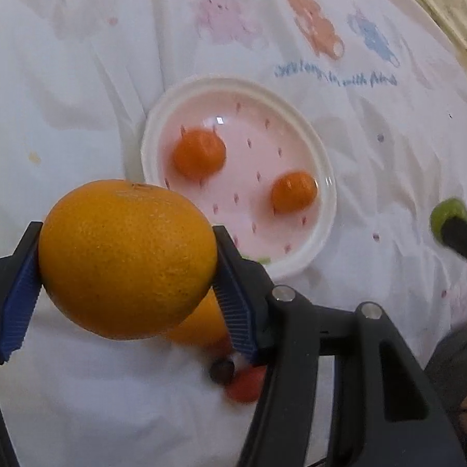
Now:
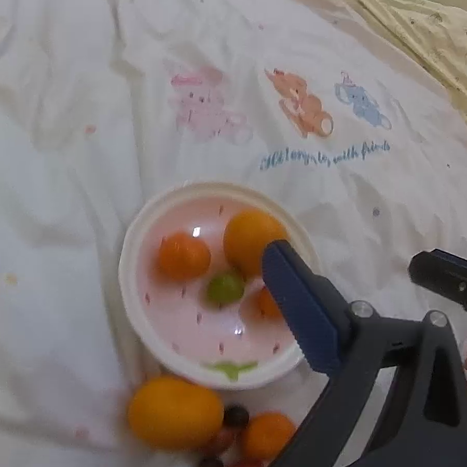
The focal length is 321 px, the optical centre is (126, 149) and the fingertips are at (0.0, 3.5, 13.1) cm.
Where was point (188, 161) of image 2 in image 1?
[207, 58]
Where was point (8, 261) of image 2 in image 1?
[30, 141]
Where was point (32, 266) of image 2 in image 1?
[55, 146]
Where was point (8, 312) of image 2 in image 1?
[31, 188]
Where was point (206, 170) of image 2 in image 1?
[224, 68]
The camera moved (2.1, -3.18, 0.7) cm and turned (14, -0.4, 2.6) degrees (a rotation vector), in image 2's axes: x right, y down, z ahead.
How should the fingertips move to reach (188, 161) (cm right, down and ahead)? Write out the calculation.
In image 1: (207, 58)
Lens distortion: too large to triangulate
Depth ≈ 33.9 cm
Right of the camera ≈ 6.7 cm
Down from the camera ≈ 1.3 cm
From the fingertips = (right, down, depth) − fingertips = (6.7, 1.3, 33.9) − (0.0, 3.5, 13.1) = (6.7, -2.2, 20.8) cm
Between the fingers? no
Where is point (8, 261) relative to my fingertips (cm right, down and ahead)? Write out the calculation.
In image 1: (30, 141)
Lens distortion: too large to triangulate
Depth ≈ 22.4 cm
Right of the camera ≈ -9.1 cm
Down from the camera ≈ 8.6 cm
From the fingertips = (right, down, depth) − fingertips = (-9.1, 8.6, 22.4) − (0.0, 3.5, 13.1) = (-9.1, 5.1, 9.3) cm
Between the fingers? no
